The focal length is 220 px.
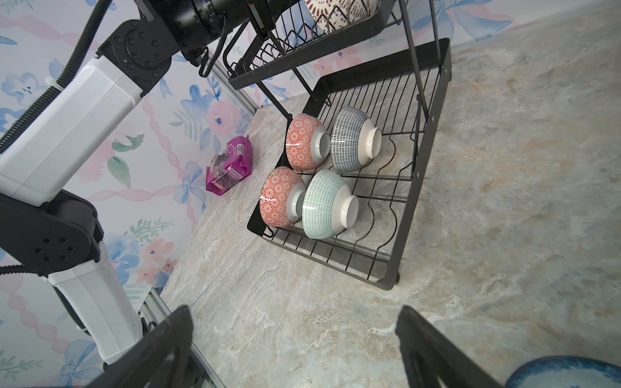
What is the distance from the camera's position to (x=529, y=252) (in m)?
0.252

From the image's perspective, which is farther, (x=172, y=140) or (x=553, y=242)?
(x=172, y=140)

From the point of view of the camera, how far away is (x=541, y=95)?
12.58 inches

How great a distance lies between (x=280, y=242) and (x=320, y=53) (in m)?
0.341

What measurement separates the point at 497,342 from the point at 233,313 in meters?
0.428

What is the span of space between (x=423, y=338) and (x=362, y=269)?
0.898ft

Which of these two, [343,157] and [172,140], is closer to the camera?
[343,157]

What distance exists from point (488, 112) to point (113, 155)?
0.865 meters

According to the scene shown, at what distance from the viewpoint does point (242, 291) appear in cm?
47.7

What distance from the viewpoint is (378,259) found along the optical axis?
0.333 meters

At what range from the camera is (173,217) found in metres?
0.738

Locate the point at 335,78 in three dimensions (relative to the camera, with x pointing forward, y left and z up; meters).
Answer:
(0.541, -0.095, 0.270)

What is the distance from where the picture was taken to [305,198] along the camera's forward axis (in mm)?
341

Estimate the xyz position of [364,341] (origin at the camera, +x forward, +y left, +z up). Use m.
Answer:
(0.304, -0.094, -0.192)

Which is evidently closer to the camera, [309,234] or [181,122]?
[309,234]

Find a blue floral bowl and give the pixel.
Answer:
(565,372)

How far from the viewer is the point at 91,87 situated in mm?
246

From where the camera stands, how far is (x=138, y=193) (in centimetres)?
66.2
